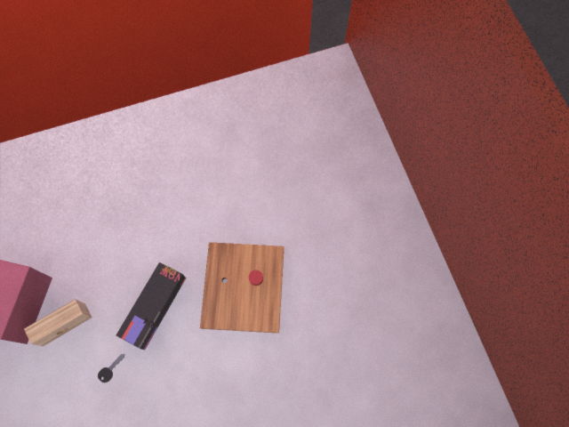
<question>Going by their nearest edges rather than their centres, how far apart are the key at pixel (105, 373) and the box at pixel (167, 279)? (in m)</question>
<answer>0.017</answer>
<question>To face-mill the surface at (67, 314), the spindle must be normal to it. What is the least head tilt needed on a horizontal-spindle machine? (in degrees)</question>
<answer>90</answer>
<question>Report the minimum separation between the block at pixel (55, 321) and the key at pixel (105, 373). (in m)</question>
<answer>0.066</answer>
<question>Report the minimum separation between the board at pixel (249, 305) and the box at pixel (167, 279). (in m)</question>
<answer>0.028</answer>
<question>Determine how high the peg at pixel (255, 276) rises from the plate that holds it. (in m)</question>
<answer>0.013</answer>
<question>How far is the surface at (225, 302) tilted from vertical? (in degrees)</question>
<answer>90</answer>
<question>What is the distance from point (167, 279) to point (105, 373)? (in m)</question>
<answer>0.145</answer>
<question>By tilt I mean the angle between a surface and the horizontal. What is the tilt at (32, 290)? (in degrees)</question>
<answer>90</answer>
